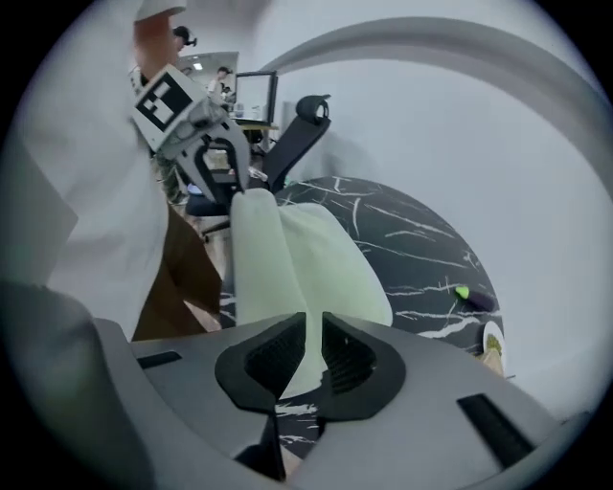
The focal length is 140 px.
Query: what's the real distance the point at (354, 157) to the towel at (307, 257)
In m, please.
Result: Somewhere around 0.883 meters.
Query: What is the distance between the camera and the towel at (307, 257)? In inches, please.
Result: Its depth is about 9.9 inches.
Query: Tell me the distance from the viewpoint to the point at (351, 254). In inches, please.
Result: About 10.7 inches from the camera.
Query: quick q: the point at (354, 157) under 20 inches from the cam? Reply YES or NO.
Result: NO
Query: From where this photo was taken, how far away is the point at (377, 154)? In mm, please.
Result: I'd say 709 millimeters.
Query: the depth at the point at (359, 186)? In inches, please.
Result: Its depth is about 19.4 inches.
